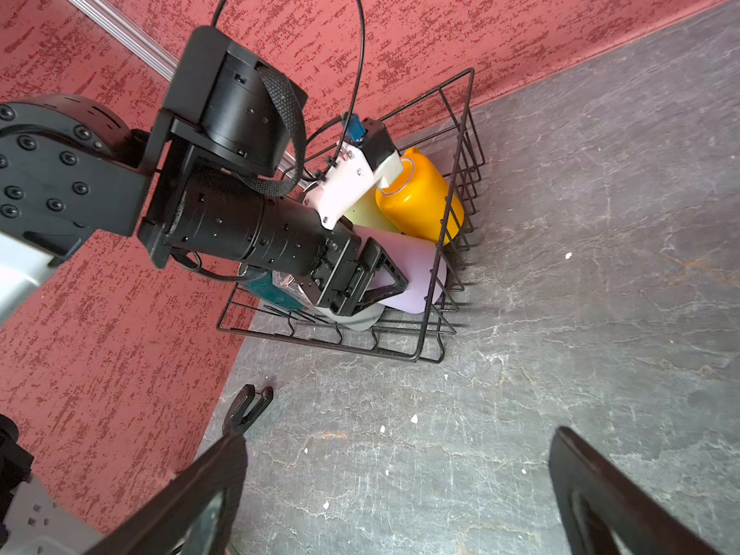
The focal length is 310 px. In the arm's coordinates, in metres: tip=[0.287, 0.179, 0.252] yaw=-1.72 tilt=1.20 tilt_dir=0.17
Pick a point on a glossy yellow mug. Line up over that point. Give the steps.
Glossy yellow mug: pixel (412, 199)
Where the gripper would land: (583, 491)
Offset right in the image ≈ -0.069 m
Offset up in the image ≈ 0.253 m
Image right, in the arm's axes = (cos(yaw), sin(yaw)) = (cos(-1.72), sin(-1.72)) = (-0.149, -0.989)
Image up, in the arm's axes = (-sin(yaw), cos(yaw)) = (0.989, -0.149)
Move = offset right * image right + offset up * image up = -0.069 * (-0.149, -0.989) + 0.253 * (0.989, -0.149) = (0.260, 0.031) m
Goal = tip + move = (0.287, 0.179) + (0.260, 0.031) = (0.547, 0.210) m
Length of the move = sqrt(0.260^2 + 0.031^2) = 0.262 m
Already lined up (within 0.02 m)? 0.262 >= 0.02, so no
